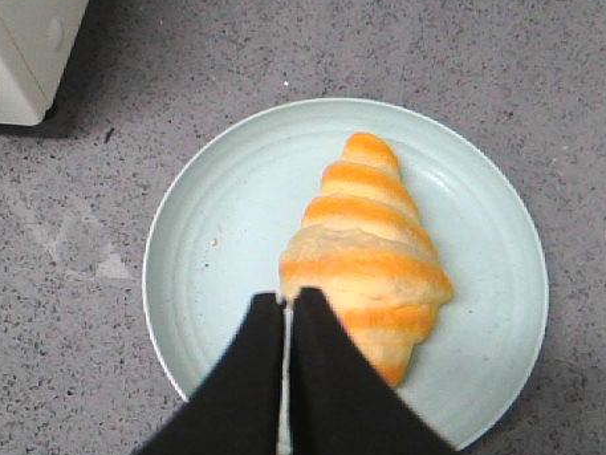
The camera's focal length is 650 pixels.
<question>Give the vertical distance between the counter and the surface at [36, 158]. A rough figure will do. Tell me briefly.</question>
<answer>Relative to the counter, the height of the surface at [36, 158] is 0in.</answer>
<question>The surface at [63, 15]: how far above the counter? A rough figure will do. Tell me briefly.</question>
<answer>Relative to the counter, the height of the surface at [63, 15] is 2in.</answer>
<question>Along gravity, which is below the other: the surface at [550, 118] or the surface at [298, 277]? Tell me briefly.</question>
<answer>Of the surface at [550, 118] and the surface at [298, 277], the surface at [550, 118] is lower.</answer>
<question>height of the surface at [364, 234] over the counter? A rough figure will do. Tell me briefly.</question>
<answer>The surface at [364, 234] is 2in above the counter.</answer>
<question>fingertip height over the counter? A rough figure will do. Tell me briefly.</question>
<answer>To bring its tips level with the counter, the hand must descend 8in.</answer>
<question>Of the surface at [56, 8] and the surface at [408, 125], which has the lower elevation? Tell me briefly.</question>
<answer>The one that's lower is the surface at [408, 125].</answer>
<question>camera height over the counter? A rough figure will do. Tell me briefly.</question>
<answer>The lens's height over the counter is 13in.</answer>
